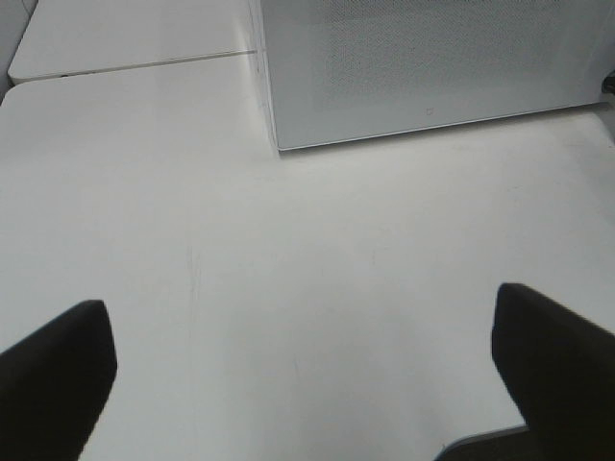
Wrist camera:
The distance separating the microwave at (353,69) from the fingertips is 380mm.
